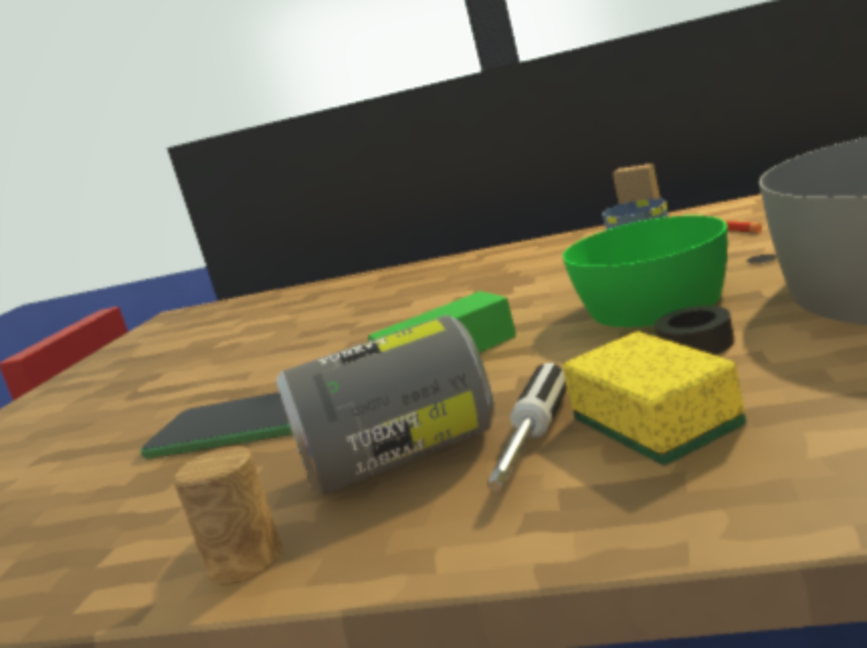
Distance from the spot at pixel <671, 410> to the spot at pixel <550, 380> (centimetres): 10.3
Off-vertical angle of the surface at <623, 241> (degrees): 8
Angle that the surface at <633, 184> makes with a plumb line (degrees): 0
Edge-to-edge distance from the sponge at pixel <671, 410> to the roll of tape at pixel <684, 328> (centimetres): 3.6
